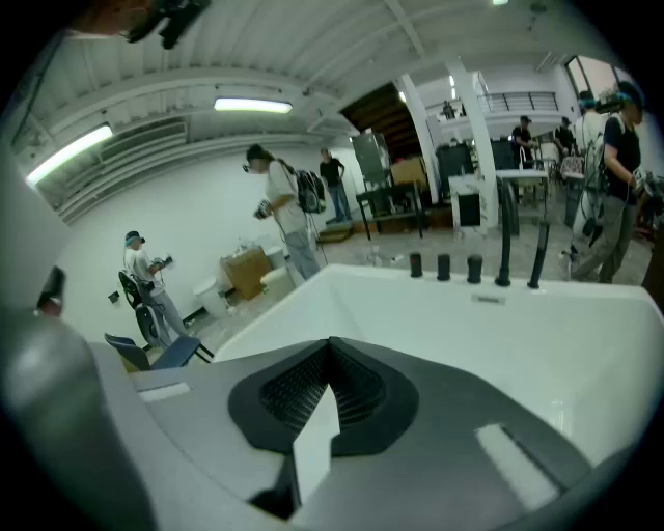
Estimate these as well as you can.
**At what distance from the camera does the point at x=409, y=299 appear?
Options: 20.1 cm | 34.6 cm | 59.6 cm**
59.6 cm

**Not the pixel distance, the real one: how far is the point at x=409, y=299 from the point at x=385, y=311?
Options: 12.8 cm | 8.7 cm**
12.8 cm

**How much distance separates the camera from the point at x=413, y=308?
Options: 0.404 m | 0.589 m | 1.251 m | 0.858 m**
0.589 m

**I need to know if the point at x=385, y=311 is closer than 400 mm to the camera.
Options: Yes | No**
No

